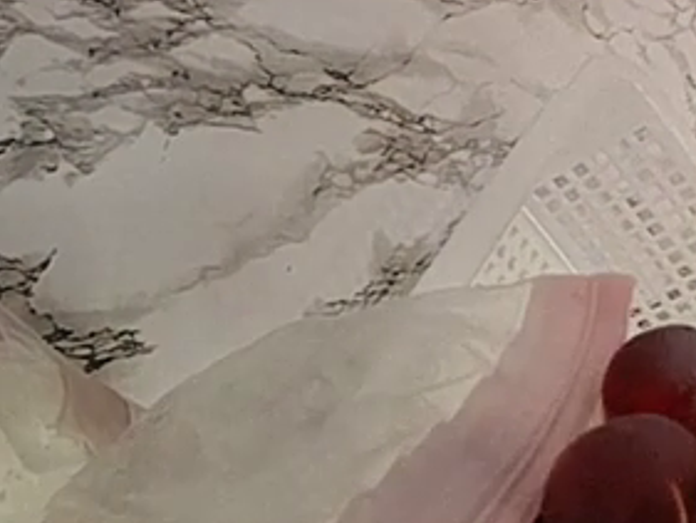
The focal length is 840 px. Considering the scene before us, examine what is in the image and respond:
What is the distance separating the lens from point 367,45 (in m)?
0.450

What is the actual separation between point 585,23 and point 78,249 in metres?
0.397

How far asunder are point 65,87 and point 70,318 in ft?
0.344

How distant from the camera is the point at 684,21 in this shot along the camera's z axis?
64.5 cm

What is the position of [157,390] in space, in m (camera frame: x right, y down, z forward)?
(-0.080, 0.054, 0.343)

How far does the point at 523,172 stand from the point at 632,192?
0.132m

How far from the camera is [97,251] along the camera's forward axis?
0.343 meters

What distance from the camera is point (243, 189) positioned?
1.272 ft

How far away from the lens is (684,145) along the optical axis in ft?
1.350

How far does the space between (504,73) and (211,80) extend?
0.197 m

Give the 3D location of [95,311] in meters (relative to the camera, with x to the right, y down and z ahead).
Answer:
(-0.105, 0.020, 0.337)

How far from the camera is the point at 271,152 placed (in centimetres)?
40.1

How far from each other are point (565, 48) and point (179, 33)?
0.907ft

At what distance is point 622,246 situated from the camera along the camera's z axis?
0.461 metres

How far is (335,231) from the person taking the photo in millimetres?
408

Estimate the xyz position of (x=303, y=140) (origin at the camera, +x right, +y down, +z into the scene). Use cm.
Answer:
(-2.2, -6.0, 41.2)

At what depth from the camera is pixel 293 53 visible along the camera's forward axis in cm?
42.3

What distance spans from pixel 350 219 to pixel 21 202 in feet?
0.528
